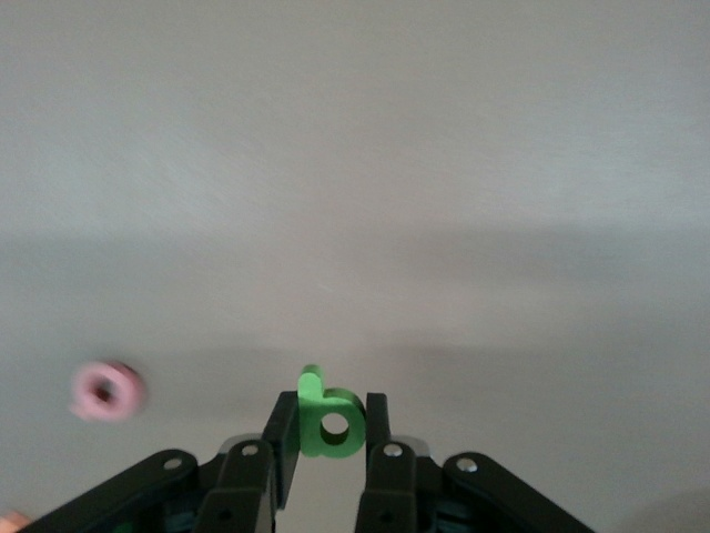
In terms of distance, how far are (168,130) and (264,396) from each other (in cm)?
15.9

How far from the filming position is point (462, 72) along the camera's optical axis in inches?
8.95

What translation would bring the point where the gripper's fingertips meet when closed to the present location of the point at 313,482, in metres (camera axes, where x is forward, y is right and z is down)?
(0.094, -0.017, 0.065)

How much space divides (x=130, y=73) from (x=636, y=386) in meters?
0.334

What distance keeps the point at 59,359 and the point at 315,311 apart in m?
0.154

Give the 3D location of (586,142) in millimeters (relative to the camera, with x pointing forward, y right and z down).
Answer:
(231, 123, -69)

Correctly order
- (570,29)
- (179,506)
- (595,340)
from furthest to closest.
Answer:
(595,340), (570,29), (179,506)

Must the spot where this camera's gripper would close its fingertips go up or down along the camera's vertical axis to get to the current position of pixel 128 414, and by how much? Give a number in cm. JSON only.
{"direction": "down", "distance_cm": 2.2}

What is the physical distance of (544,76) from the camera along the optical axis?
22.7 centimetres

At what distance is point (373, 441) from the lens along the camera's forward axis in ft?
0.413

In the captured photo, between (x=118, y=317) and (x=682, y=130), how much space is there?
1.083ft

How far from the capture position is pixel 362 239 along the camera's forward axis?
0.785 ft

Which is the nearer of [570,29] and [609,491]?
[570,29]

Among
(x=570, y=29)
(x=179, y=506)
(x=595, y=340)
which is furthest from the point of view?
(x=595, y=340)

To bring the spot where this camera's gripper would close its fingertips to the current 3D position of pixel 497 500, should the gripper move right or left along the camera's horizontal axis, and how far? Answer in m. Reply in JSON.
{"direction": "right", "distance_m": 0.042}

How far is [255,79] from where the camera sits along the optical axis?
22.9 centimetres

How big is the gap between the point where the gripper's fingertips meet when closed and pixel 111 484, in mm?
80

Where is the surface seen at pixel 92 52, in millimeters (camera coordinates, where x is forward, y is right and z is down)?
(228, -143, -117)

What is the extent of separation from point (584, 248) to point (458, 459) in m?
0.172

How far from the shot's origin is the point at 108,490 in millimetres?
99

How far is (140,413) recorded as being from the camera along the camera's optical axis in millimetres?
253

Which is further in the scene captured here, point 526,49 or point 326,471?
point 326,471

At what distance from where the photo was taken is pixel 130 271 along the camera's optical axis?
243mm

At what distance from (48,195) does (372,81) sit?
0.191 metres

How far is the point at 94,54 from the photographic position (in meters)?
0.229

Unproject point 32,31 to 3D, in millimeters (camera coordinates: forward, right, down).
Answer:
(228, -173, -127)
